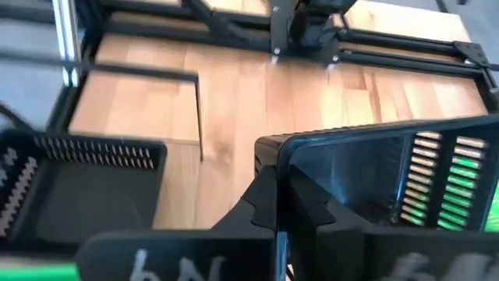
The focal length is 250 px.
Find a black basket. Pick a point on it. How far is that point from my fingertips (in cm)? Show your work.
Where the fingertips would meet: at (273, 181), depth ≈ 10.9 cm
Black basket: at (82, 180), depth ≈ 27.4 cm
Ahead = object depth - fingertip depth = 27.4 - 10.9 = 16.5 cm
Right of the fingertips ≈ -19.6 cm
Down from the fingertips ≈ 2.8 cm
Total distance = √(ahead² + right² + down²) = √(16.5² + (-19.6)² + 2.8²) = 25.8 cm
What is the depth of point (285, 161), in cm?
9.5
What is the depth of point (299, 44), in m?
0.435
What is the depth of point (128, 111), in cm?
36.5
